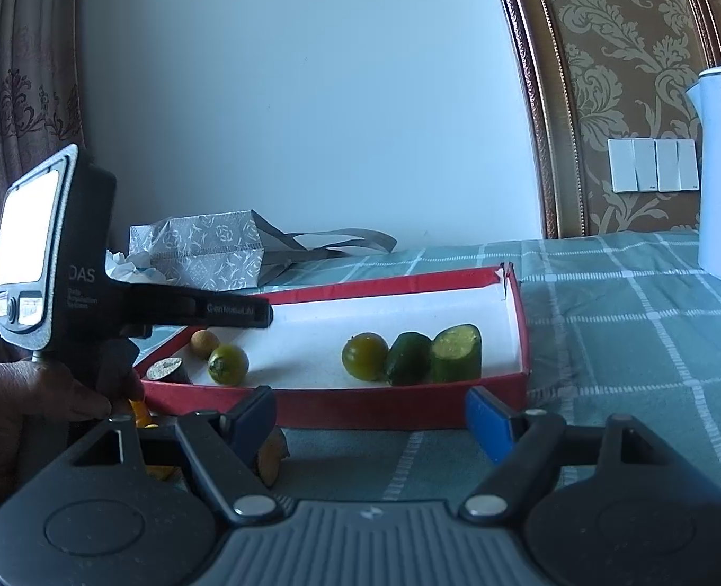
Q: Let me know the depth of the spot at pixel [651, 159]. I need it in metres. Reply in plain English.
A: The depth of the spot at pixel [651, 159] is 0.487 meters.
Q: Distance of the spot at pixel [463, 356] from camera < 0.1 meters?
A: no
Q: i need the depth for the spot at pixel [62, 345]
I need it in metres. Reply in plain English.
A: In this image, the depth of the spot at pixel [62, 345] is roughly 0.142 meters.
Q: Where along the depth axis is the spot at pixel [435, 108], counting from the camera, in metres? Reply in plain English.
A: Seen from the camera, the spot at pixel [435, 108] lies at a depth of 0.673 meters.
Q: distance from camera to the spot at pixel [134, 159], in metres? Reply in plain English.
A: By my estimate, the spot at pixel [134, 159] is 0.974 meters from the camera.
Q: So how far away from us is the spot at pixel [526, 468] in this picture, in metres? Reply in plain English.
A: From the viewpoint of this photo, the spot at pixel [526, 468] is 0.066 meters away.
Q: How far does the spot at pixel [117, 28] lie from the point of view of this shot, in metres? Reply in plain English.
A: From where the picture was taken, the spot at pixel [117, 28] is about 0.844 meters away.
